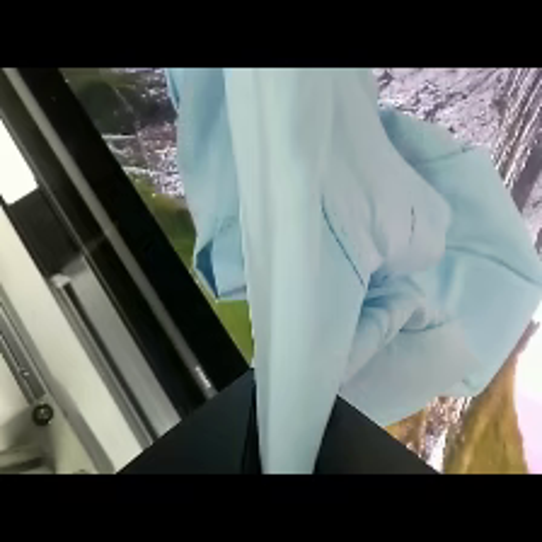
The range from the camera to the spot at x=383, y=458 is 106 mm.
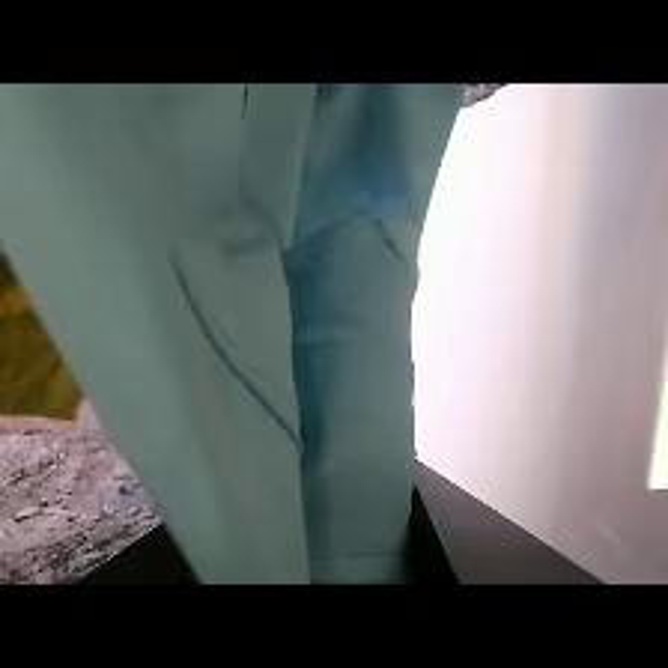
The range from the camera to the spot at x=141, y=553 is 110 mm.
